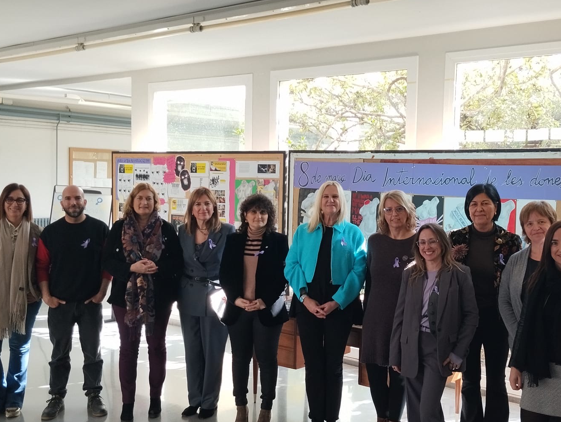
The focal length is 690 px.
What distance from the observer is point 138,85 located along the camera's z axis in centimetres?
824

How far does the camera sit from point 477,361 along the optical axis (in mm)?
3807

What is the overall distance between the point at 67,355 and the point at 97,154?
26.7ft

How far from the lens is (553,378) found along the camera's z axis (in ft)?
10.3

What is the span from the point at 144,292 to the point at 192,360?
24.2 inches

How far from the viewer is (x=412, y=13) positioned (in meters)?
4.94

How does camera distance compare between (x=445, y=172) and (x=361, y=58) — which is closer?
(x=445, y=172)

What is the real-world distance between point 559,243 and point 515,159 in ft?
5.65

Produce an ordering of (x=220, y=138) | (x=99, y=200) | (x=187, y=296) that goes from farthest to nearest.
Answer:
(x=99, y=200), (x=220, y=138), (x=187, y=296)

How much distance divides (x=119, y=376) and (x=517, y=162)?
10.5ft

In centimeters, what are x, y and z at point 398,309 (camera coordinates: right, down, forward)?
(64, 53, 368)

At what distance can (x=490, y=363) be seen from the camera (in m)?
3.79

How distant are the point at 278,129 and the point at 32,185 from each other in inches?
252

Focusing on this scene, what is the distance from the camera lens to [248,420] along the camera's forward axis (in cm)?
468

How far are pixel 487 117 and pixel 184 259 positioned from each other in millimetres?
2643

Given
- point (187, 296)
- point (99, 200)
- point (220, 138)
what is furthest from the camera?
point (99, 200)

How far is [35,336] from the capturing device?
7375 mm

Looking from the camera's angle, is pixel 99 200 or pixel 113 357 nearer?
pixel 113 357

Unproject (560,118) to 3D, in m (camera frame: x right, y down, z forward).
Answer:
(2.12, -0.70, 5.10)

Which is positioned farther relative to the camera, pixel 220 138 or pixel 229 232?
pixel 220 138

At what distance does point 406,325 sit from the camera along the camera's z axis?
3.60m

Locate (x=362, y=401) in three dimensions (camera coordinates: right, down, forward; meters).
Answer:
(0.62, 1.45, 5.18)

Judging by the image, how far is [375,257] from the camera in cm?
395
